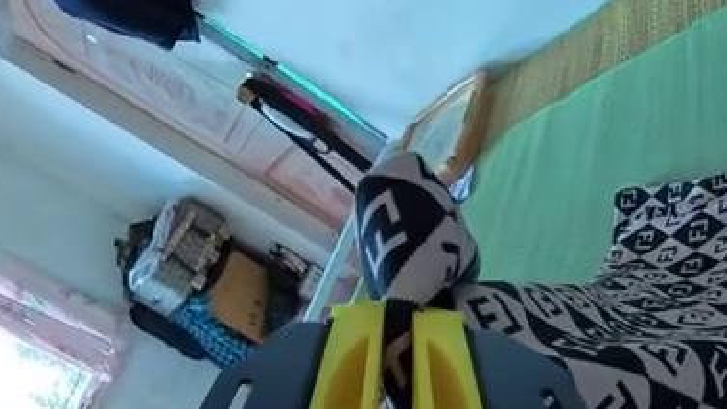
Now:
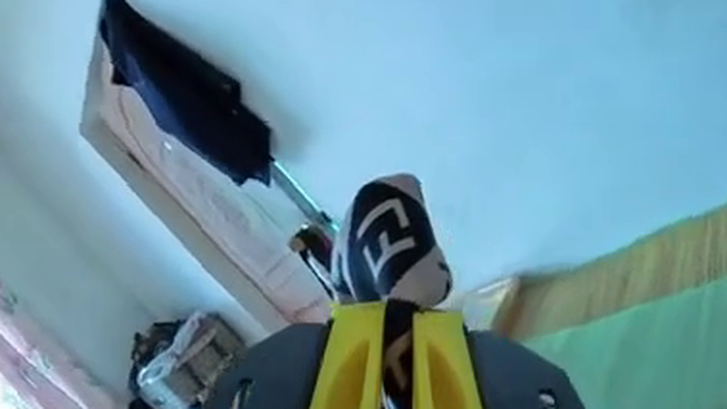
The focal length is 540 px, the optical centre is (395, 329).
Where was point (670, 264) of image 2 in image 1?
[645, 17]
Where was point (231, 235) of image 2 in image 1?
[178, 109]
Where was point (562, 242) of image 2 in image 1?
[525, 23]
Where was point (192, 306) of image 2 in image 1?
[163, 196]
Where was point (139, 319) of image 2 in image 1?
[114, 226]
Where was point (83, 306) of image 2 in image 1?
[57, 231]
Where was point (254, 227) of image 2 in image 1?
[199, 93]
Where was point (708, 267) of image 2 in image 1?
[688, 12]
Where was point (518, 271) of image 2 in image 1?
[483, 65]
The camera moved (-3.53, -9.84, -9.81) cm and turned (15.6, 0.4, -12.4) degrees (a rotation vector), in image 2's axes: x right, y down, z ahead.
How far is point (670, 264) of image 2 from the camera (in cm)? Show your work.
Match in image 1: (645, 17)
Lens distortion: too large to triangulate
Depth by eye ≈ 126.5 cm
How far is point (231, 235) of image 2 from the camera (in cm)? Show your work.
Match in image 1: (178, 109)
Lens distortion: too large to triangulate
Depth by eye ≈ 287.6 cm
